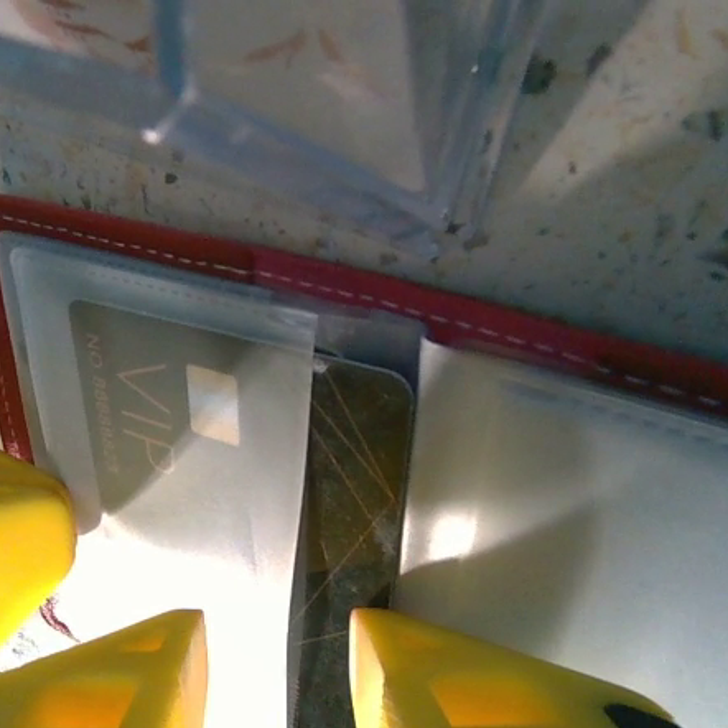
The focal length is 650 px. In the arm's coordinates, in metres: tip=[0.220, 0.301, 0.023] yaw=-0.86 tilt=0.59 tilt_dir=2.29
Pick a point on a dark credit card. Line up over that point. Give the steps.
Dark credit card: at (356, 478)
Where the gripper would land: (297, 619)
Offset right in the image ≈ 0.009 m
Offset up in the image ≈ 0.029 m
Image right, in the arm's axes = (cos(yaw), sin(yaw)) = (cos(-0.86), sin(-0.86)) = (0.652, -0.758)
Image up, in the arm's axes = (-sin(yaw), cos(yaw)) = (0.758, 0.652)
Move = offset right × image right + offset up × image up = 0.009 × (0.652, -0.758) + 0.029 × (0.758, 0.652) = (0.028, 0.012) m
Target = tip + move = (0.220, 0.301) + (0.028, 0.012) = (0.248, 0.313) m
Length of the move = √(0.028² + 0.012²) = 0.030 m
Lined up before moving (within 0.02 m)? 0.030 ≥ 0.02, so no
